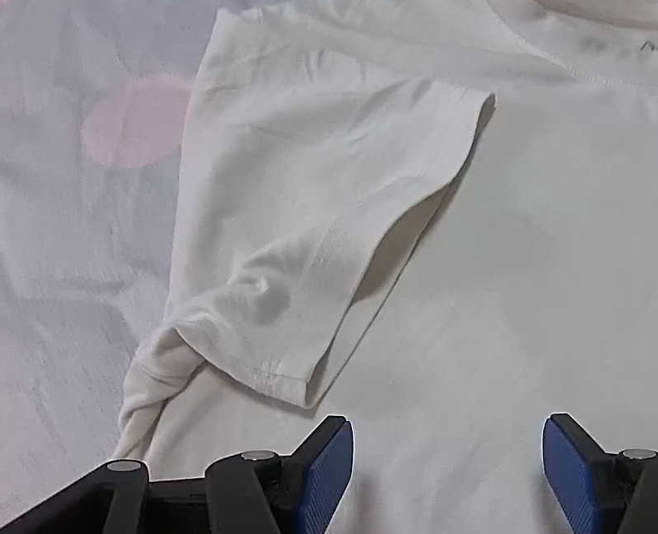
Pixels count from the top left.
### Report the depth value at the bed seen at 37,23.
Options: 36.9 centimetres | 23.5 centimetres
36.9 centimetres

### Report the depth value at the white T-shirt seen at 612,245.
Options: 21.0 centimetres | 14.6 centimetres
21.0 centimetres

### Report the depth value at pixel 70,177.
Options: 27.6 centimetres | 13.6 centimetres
27.6 centimetres

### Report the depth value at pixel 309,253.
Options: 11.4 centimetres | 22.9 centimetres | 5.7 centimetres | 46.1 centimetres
22.9 centimetres

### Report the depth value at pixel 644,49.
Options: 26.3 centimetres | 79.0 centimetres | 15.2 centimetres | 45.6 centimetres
26.3 centimetres

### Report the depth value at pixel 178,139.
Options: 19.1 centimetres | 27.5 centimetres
27.5 centimetres

